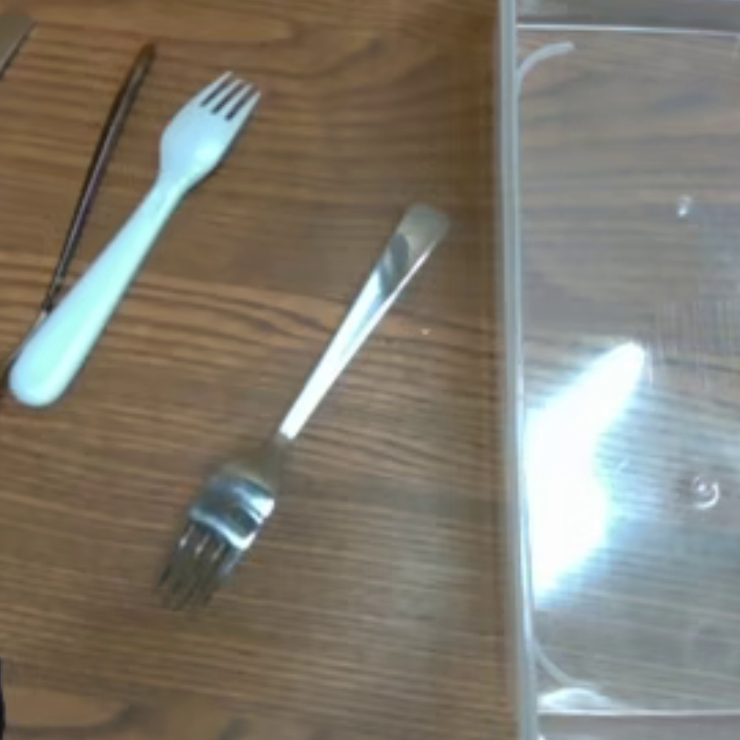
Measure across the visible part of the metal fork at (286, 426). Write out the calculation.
True size ~ 18.7 cm
Opposite edges: (167, 605), (432, 208)
Size in pixels = sqrt((432 - 167)**2 + (605 - 208)**2) = 477 px
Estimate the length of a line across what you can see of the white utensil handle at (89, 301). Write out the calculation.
True size ~ 10.2 cm
Opposite edges: (22, 398), (172, 185)
Size in pixels = sqrt((172 - 22)**2 + (398 - 185)**2) = 261 px
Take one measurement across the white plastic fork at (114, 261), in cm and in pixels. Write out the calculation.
True size ~ 15.7 cm
Opposite edges: (22, 398), (237, 80)
Size in pixels = sqrt((237 - 22)**2 + (398 - 80)**2) = 384 px
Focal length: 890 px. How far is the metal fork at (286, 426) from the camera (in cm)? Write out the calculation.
Depth = focal length * true size / size in pixels = 890 * 18.7 / 477 = 34.9 cm
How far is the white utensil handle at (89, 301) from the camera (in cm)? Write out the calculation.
Depth = focal length * true size / size in pixels = 890 * 10.2 / 261 = 34.8 cm
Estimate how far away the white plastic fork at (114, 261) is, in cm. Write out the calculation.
Depth = focal length * true size / size in pixels = 890 * 15.7 / 384 = 36.4 cm
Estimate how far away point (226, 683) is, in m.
0.32
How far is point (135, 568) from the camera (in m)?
0.33
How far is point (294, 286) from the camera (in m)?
0.36
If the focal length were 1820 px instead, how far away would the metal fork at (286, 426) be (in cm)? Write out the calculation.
Depth = focal length * true size / size in pixels = 1820 * 18.7 / 477 = 71.4 cm
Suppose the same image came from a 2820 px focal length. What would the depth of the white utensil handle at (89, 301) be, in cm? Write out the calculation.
Depth = focal length * true size / size in pixels = 2820 * 10.2 / 261 = 110.2 cm
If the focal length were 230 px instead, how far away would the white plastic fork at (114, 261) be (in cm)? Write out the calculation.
Depth = focal length * true size / size in pixels = 230 * 15.7 / 384 = 9.4 cm
